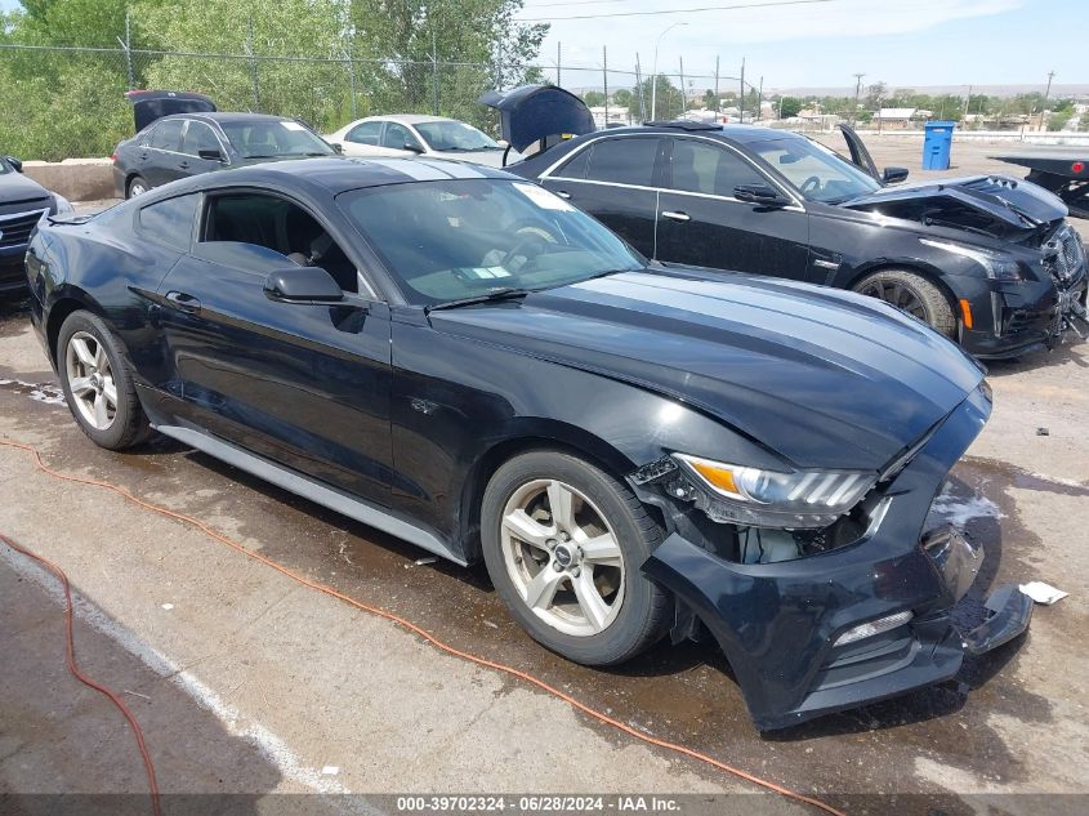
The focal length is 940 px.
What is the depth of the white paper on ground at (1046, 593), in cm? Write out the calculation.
Edges: (1020, 584), (1059, 601)
True size ≈ 16.2 cm
Size in pixels = √((1059 - 1020)² + (601 - 584)²) = 43 px
Depth = focal length · true size / size in pixels = 940 · 16.2 / 43 = 354.1 cm
